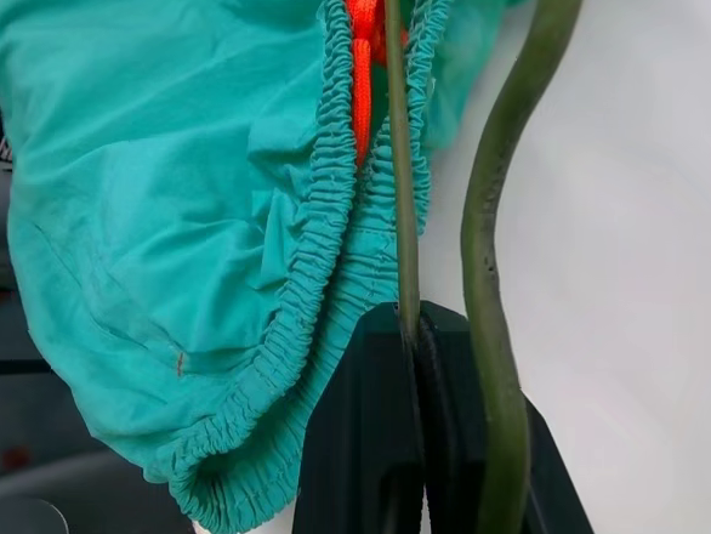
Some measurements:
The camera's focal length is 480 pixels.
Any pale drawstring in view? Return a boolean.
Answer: false
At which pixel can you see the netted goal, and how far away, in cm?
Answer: not visible
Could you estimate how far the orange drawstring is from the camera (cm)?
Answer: 11.3 centimetres
